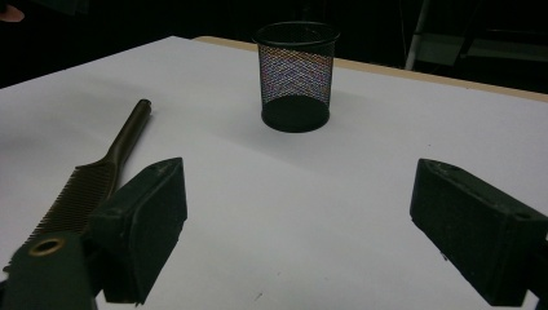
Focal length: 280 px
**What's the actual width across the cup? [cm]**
In reality, the cup is 7.4 cm wide.

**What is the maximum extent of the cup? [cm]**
Based on the photo, the length of the cup is estimated at 12.5 cm.

